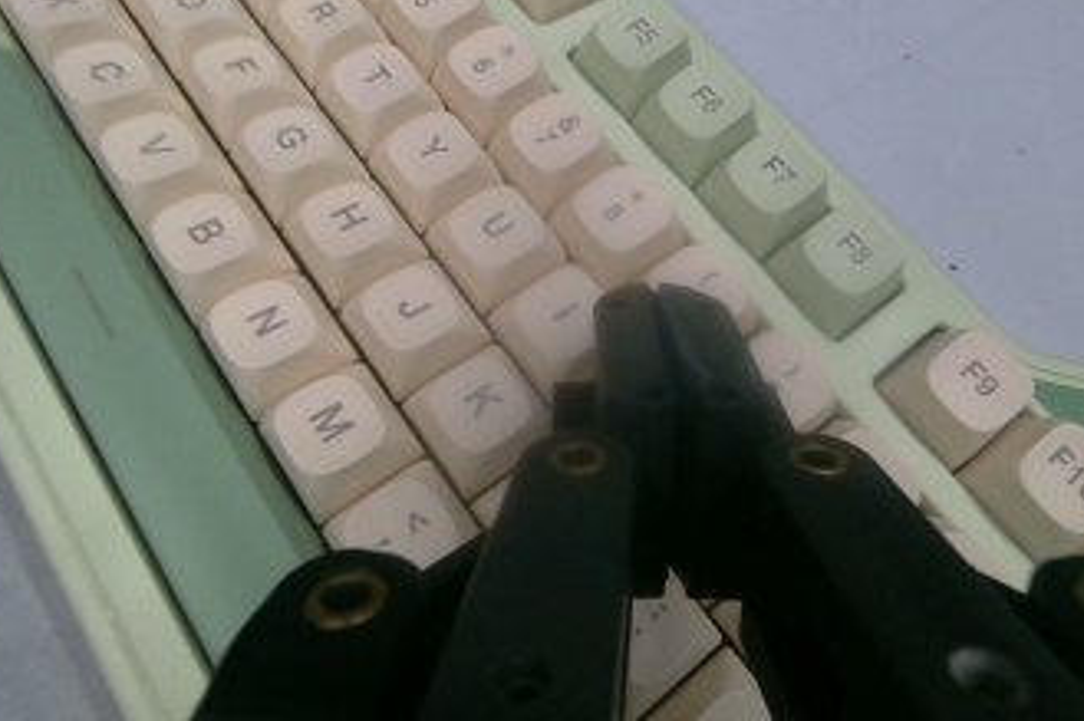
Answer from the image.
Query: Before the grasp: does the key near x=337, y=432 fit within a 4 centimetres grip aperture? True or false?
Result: True.
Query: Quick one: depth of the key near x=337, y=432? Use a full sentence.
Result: The distance between the lens and the key near x=337, y=432 is 10.0 centimetres.
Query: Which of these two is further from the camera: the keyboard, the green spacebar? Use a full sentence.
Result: Out of the keyboard and the green spacebar, the one further from the camera is the keyboard.
